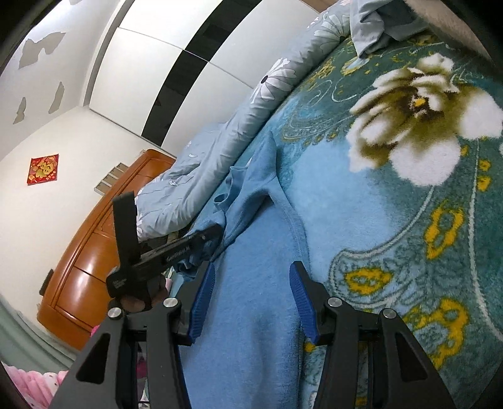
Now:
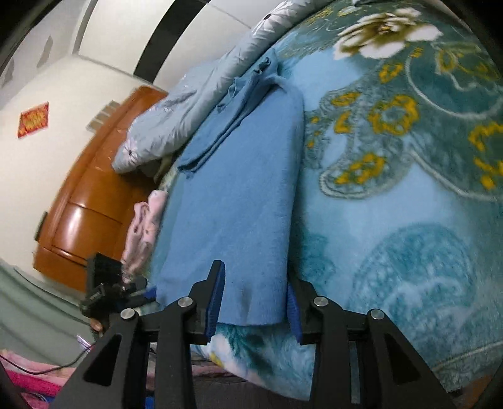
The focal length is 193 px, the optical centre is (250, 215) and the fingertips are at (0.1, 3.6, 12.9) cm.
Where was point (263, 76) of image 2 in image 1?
[256, 183]
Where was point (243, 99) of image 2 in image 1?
[236, 211]
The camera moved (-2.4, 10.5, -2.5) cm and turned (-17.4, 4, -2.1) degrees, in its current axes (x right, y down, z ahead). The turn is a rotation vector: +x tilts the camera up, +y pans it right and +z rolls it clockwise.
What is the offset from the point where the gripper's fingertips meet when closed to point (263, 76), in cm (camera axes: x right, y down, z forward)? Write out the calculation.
In image 1: (256, 183)
Lens distortion: too large to triangulate
Estimated depth ≈ 23.4 cm
Right of the camera ≈ 2.0 cm
Down from the camera ≈ -20.9 cm
Offset = (right, down, depth) − fingertips = (2.0, -20.9, 23.4) − (0.1, 3.6, 12.9) = (1.9, -24.5, 10.5) cm
Would closing now pinch that exact spot? no
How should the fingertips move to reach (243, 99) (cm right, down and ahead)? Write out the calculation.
In image 1: (236, 211)
Lens distortion: too large to triangulate
Estimated depth ≈ 26.8 cm
Right of the camera ≈ -1.2 cm
Down from the camera ≈ -18.6 cm
Offset = (right, down, depth) − fingertips = (-1.2, -18.6, 26.8) − (0.1, 3.6, 12.9) = (-1.3, -22.2, 13.9) cm
Would closing now pinch that exact spot? no
